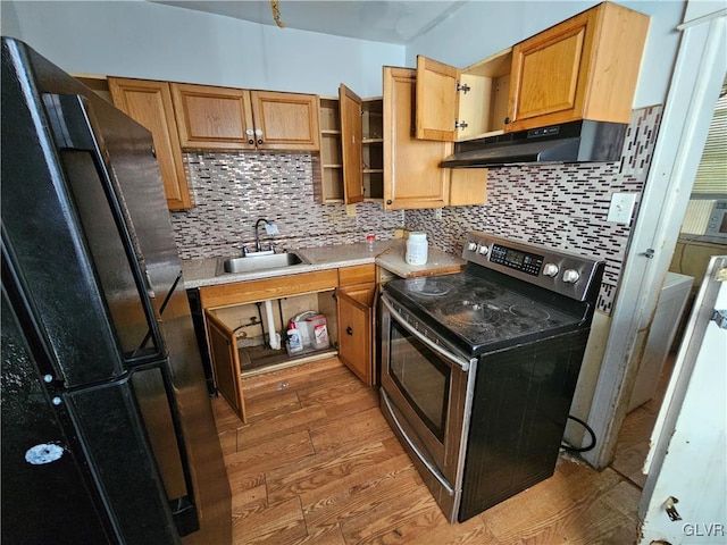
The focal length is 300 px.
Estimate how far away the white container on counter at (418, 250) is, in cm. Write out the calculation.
Edge pixels: (416, 231), (416, 266)
True size ≈ 22.6 cm
Size in pixels = 266 − 231 = 35 px
Depth = focal length × true size ÷ size in pixels = 300 × 22.6 ÷ 35 = 193.7 cm
